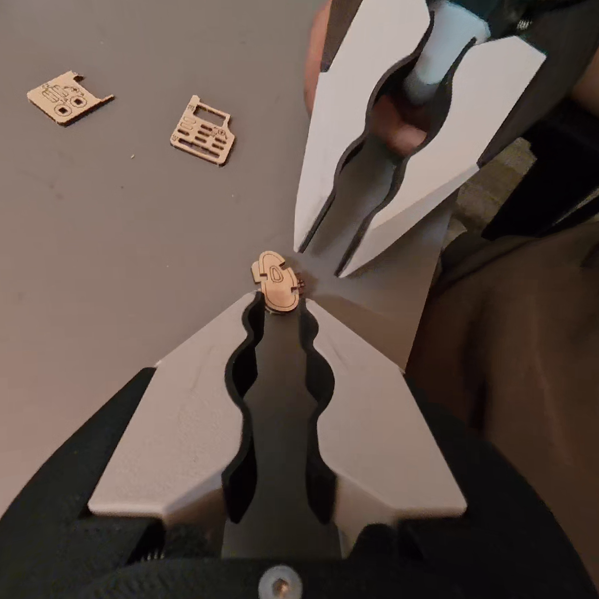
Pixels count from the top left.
- what is distance of the point at (x=395, y=465) to the camera
In cm, please.
- 6.9 cm.
- what is distance of the point at (x=284, y=172) to the camera
In cm, please.
- 21.2 cm.
- what is distance of the point at (x=341, y=68) to the camera
In cm, please.
- 14.5 cm.
- what is distance of the point at (x=263, y=420) to the camera
In cm, please.
- 15.2 cm.
- what is distance of the point at (x=6, y=451) to the camera
In cm, please.
- 12.1 cm.
- what is distance of the point at (x=9, y=51) to the camera
In cm, please.
- 19.0 cm.
